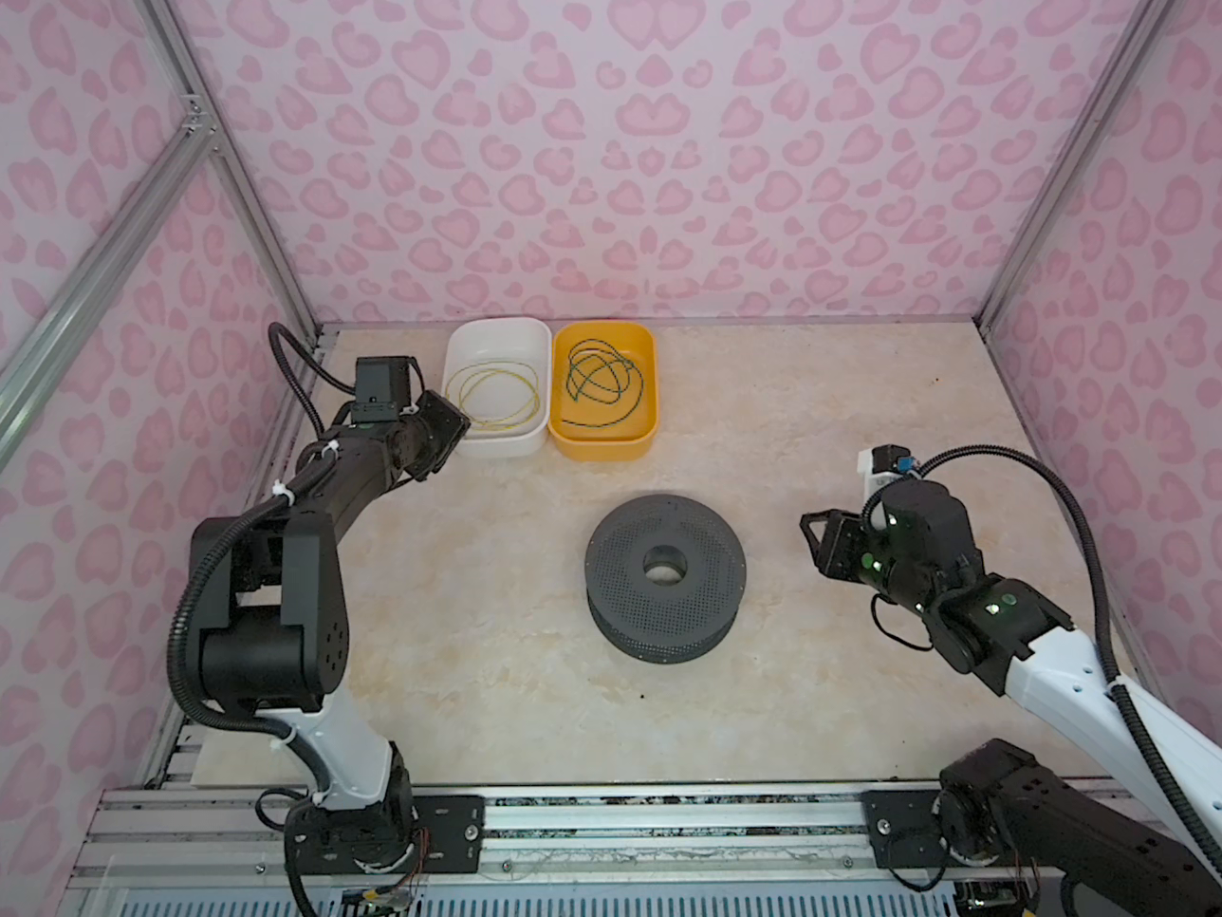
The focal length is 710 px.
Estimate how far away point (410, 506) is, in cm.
100.8
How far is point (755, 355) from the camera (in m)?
1.19
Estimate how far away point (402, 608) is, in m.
0.92
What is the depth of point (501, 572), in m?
0.94
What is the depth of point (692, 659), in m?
0.87
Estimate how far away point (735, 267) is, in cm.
118.3
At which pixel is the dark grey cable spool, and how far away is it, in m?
(643, 620), 0.831 m
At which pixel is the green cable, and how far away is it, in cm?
(604, 387), 109.0 cm
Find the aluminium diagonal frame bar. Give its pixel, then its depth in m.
(174, 164), 0.865 m
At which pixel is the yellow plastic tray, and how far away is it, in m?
(605, 376), 1.152 m
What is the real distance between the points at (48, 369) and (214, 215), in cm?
40.3
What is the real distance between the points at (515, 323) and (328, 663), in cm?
71.2
